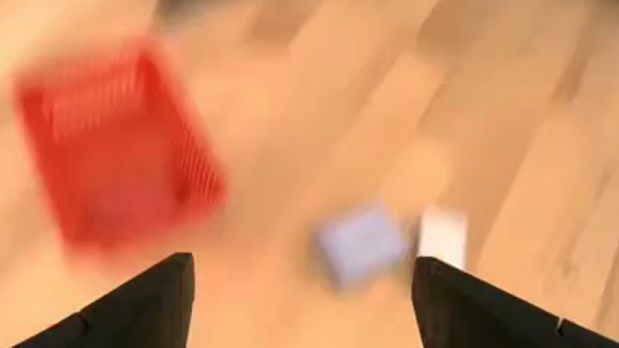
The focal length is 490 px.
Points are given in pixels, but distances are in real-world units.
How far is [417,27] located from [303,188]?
0.227 meters

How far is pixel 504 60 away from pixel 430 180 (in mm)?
171

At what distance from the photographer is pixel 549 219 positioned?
42.8cm

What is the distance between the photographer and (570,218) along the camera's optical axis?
0.432 m

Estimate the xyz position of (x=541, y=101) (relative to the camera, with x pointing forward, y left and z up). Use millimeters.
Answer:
(492, -220, 69)

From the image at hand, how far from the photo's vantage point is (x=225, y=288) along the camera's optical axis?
355 millimetres

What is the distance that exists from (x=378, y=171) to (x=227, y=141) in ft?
0.434

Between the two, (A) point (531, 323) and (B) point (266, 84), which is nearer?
(A) point (531, 323)

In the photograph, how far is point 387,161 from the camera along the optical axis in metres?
0.432

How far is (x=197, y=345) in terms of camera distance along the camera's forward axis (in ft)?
1.088

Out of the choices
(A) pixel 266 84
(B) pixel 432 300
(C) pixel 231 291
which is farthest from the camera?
(A) pixel 266 84

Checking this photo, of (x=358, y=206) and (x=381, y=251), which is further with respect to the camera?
(x=358, y=206)

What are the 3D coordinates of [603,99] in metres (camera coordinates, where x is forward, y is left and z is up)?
(0.505, -0.283, 0.071)

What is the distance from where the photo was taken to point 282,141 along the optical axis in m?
0.425

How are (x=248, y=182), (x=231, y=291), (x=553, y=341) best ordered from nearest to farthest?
(x=553, y=341) → (x=231, y=291) → (x=248, y=182)

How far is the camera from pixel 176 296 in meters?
0.087

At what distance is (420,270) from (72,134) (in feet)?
1.191

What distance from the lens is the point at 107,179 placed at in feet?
1.235

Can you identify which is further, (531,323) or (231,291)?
(231,291)

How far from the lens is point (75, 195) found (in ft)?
1.194

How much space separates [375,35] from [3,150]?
0.362m

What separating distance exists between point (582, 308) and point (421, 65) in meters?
0.253

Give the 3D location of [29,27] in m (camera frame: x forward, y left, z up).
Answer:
(0.441, 0.269, 0.141)
